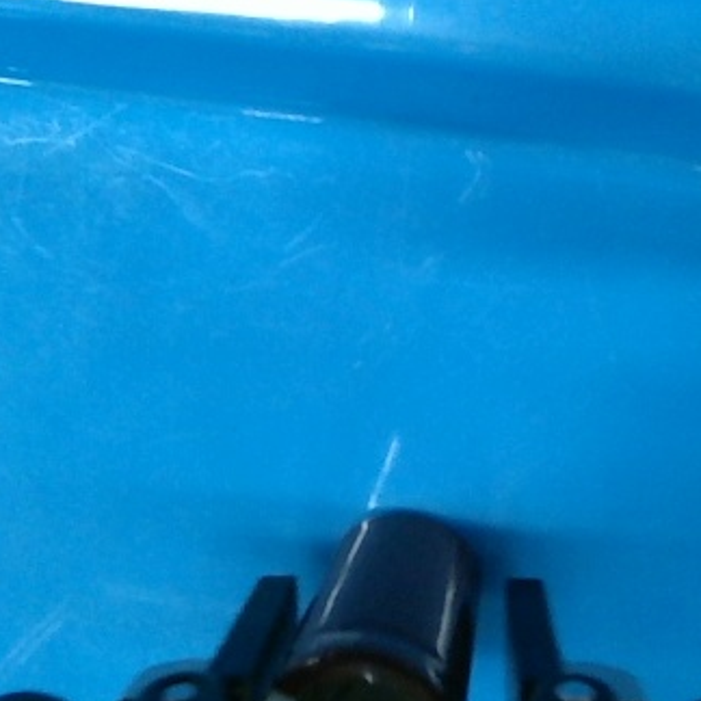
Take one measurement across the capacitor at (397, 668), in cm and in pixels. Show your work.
Physical size ≈ 2.7 cm
Endpoints: (284, 657), (467, 676)
Size in pixels = √((467 - 284)² + (676 - 657)²) = 184 px
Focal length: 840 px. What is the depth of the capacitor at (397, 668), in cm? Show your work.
Distance from the camera = focal length × physical size / size in pixels = 840 × 2.7 / 184 = 12.3 cm
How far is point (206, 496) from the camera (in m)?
0.16
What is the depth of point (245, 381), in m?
0.16
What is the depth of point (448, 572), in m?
0.14
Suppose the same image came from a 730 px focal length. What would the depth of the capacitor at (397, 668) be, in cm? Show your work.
Distance from the camera = focal length × physical size / size in pixels = 730 × 2.7 / 184 = 10.7 cm
